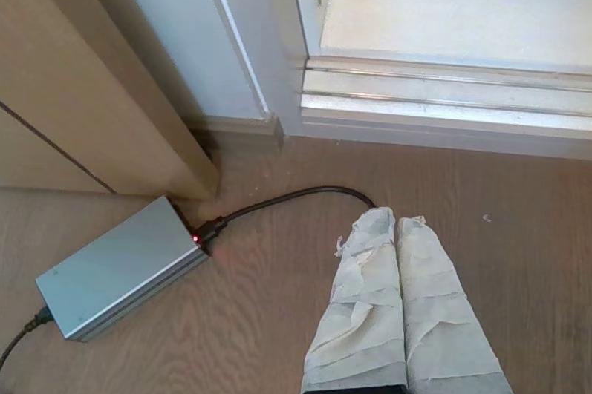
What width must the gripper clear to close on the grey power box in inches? Side to side, the width of the grey power box is about 4.3 in.
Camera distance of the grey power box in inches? Along the camera's viewing axis, the grey power box is 26.1 in out.
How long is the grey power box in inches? The true length of the grey power box, not its pixel size, is 8.3 in.
